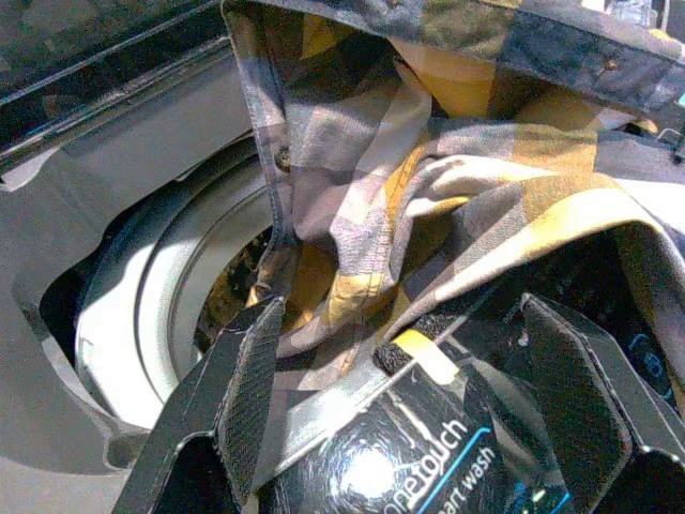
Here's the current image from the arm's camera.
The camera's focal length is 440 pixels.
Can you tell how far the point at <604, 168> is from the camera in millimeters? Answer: approx. 146 mm
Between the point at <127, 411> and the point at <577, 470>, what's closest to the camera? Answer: the point at <577, 470>
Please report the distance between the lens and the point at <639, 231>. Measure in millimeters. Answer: approx. 112 mm
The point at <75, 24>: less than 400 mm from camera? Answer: yes
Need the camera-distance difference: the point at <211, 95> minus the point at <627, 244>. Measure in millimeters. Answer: approx. 206 mm
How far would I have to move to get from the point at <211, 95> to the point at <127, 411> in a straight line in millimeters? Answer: approx. 226 mm
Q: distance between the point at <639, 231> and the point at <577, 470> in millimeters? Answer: approx. 64 mm
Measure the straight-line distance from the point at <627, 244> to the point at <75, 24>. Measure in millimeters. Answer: approx. 318 mm
